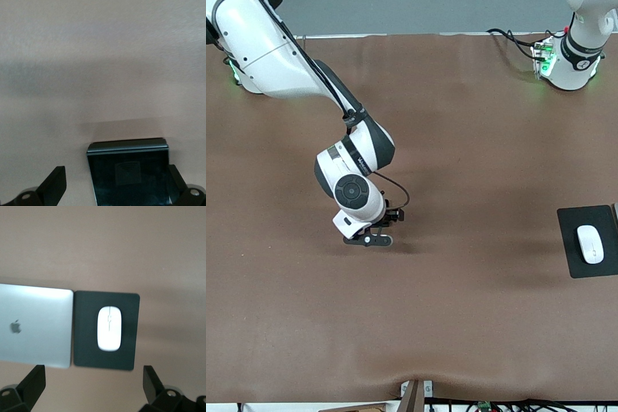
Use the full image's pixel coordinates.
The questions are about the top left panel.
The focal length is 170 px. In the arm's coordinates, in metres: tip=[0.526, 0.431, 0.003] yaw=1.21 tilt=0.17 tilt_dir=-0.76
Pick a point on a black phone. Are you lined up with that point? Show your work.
Black phone: pixel (128, 176)
Where the gripper would land: (116, 168)
Gap right in the image ≈ 0.012 m
Gap up in the image ≈ 0.000 m
Image right, in the arm's axes = (cos(yaw), sin(yaw)) = (cos(1.21), sin(1.21)) = (0.353, 0.936)
Image up, in the arm's axes = (-sin(yaw), cos(yaw)) = (-0.936, 0.353)
Move = gap right × image right + gap up × image up = 0.012 × (0.353, 0.936) + 0.000 × (-0.936, 0.353) = (0.004, 0.011) m
New position = tip + move = (0.526, 0.431) + (0.004, 0.011) = (0.530, 0.442) m
Length of the move = √(0.004² + 0.011²) = 0.012 m
Lined up (within 0.02 m)? 0.012 < 0.02, so yes
